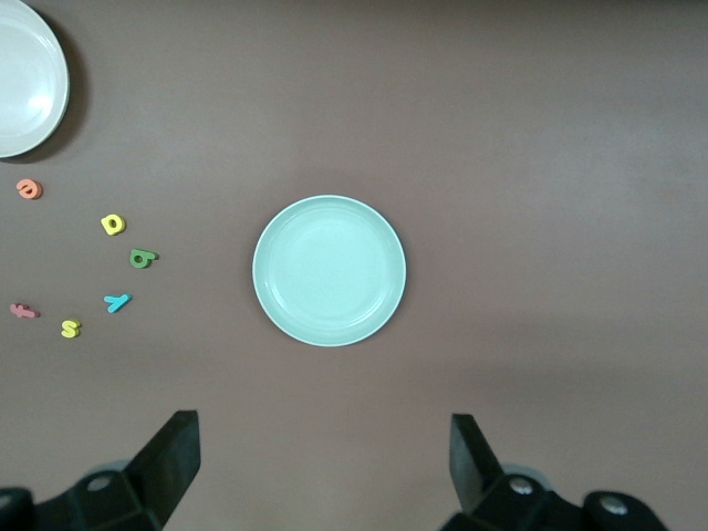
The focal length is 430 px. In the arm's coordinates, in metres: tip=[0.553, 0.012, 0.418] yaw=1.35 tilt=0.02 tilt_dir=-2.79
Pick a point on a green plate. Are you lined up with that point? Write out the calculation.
Green plate: pixel (329, 271)
Going straight down, the gripper lands at: (349, 280)
Error right in the image ~ -0.026 m
Error up in the image ~ 0.013 m
Image right, in the arm's axes = (cos(yaw), sin(yaw)) = (cos(1.35), sin(1.35)) = (0.219, 0.976)
Image up, in the arm's axes = (-sin(yaw), cos(yaw)) = (-0.976, 0.219)
Move = error right * image right + error up * image up = -0.026 * (0.219, 0.976) + 0.013 * (-0.976, 0.219) = (-0.018, -0.023) m
New position = tip + move = (0.553, 0.012) + (-0.018, -0.023) = (0.535, -0.011) m
Distance to move = sqrt((-0.018)**2 + (-0.023)**2) = 0.029 m
Lined up (within 0.02 m)? 0.029 >= 0.02, so no
